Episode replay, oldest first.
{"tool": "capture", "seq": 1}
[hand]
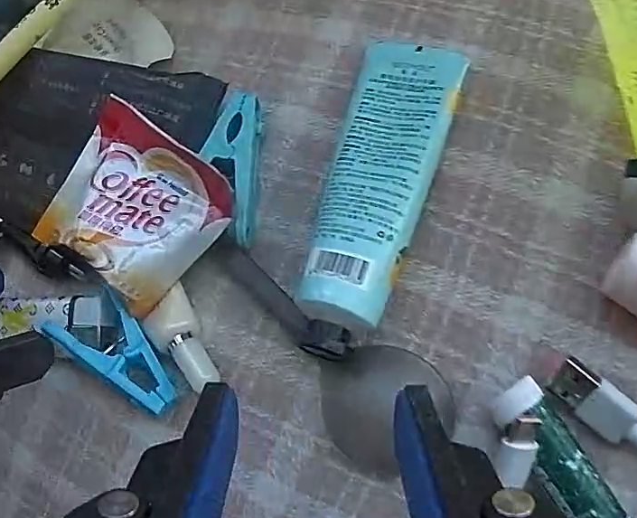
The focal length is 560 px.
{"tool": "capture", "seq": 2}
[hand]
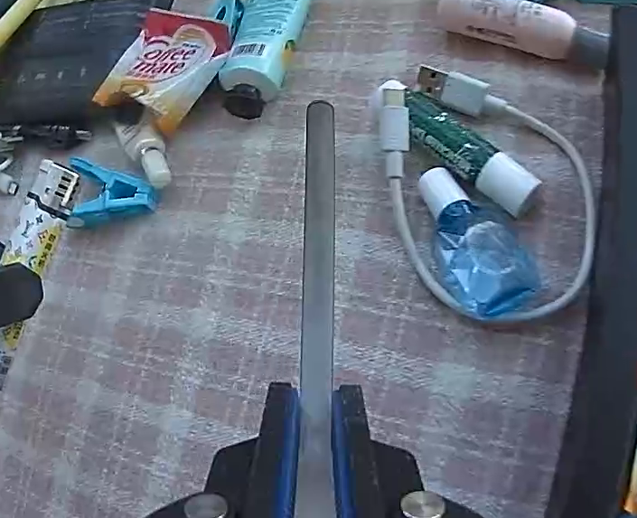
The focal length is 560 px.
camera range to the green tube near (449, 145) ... 7.3 inches.
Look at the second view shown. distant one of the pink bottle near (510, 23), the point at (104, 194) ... The point at (104, 194).
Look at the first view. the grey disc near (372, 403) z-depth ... 6.3 inches.
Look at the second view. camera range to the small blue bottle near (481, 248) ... 6.7 inches.
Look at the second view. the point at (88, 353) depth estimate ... 8.9 inches.
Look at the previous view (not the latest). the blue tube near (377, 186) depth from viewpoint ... 6.3 inches.
